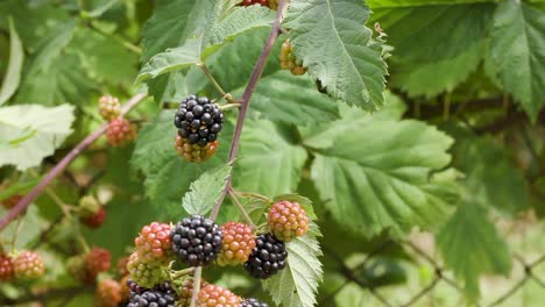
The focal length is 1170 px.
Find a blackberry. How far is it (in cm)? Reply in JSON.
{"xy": [198, 120], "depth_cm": 44.0}
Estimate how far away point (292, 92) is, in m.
0.588
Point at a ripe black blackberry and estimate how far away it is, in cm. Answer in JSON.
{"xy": [197, 240], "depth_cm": 40.0}
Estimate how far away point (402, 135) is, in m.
0.631
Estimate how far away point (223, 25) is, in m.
0.451
